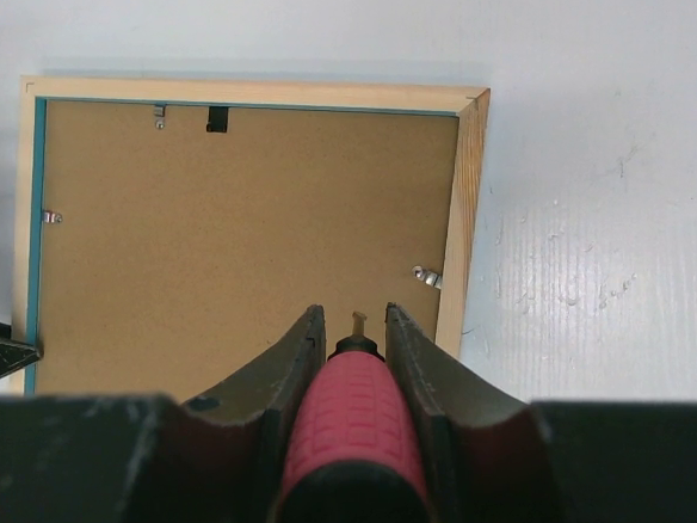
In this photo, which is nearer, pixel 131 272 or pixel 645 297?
pixel 645 297

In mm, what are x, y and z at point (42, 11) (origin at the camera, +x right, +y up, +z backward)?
(-237, 193, -363)

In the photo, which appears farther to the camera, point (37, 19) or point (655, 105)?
point (37, 19)

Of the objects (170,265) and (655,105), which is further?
(170,265)

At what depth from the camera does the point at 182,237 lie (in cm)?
33.3

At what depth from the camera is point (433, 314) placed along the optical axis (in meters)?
0.289

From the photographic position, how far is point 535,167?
0.883 ft

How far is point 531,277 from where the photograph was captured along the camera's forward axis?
0.273 meters

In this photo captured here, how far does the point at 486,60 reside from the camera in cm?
27.3

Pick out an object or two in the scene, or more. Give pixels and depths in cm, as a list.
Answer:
- backing board (241, 229): 32.0 cm
- red-handled screwdriver (351, 428): 8.1 cm

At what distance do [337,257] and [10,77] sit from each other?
1.007 ft

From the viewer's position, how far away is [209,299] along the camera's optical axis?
330 mm

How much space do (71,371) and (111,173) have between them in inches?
6.22

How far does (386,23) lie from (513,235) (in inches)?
6.06

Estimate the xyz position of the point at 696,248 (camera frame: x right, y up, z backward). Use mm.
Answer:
(191, 7, -248)

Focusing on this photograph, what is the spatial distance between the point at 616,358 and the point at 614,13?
19.5cm

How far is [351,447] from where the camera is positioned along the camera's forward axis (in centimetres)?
7.6

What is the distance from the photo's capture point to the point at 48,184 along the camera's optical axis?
0.364 metres
